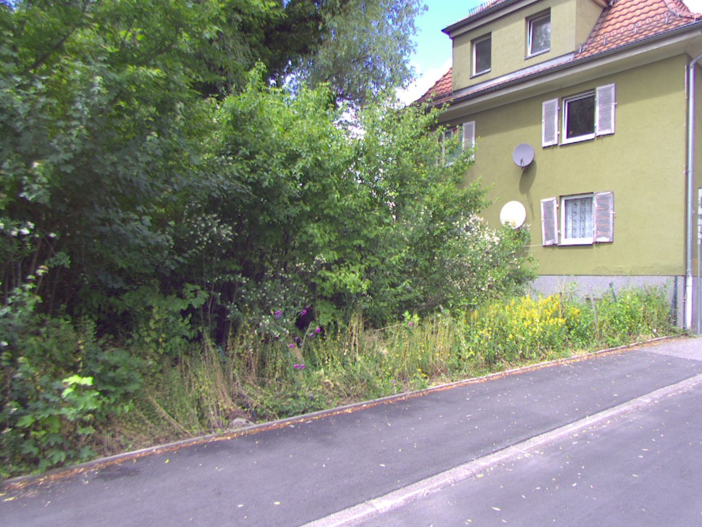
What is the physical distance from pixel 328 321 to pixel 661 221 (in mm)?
9735

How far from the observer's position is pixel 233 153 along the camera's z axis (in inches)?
253

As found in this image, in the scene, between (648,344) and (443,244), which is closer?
(443,244)

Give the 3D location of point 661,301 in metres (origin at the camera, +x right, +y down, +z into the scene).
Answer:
(7.03, 0.83, 11.60)

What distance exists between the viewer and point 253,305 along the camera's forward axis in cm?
625

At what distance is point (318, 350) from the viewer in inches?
259

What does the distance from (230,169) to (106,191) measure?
51.1 inches

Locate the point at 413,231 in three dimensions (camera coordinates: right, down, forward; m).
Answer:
(1.10, -0.53, 9.01)

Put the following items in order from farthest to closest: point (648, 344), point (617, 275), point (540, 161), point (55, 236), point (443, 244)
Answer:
point (540, 161), point (617, 275), point (648, 344), point (443, 244), point (55, 236)

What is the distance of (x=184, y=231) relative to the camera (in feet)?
19.1

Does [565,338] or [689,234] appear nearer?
[565,338]

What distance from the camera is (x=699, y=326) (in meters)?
12.6

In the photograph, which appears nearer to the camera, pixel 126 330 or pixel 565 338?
pixel 126 330

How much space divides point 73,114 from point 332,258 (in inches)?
146

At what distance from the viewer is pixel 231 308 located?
7090 mm

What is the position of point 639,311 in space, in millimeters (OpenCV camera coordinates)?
(6200, 1007, 11018)

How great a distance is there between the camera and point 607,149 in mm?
13528

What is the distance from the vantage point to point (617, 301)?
10843 mm

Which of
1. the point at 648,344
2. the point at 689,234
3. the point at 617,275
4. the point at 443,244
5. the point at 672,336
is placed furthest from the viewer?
the point at 617,275

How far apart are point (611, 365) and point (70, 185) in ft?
25.4

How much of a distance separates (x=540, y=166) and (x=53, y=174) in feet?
45.2

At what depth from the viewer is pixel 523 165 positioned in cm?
1530

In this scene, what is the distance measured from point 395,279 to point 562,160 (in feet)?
31.0
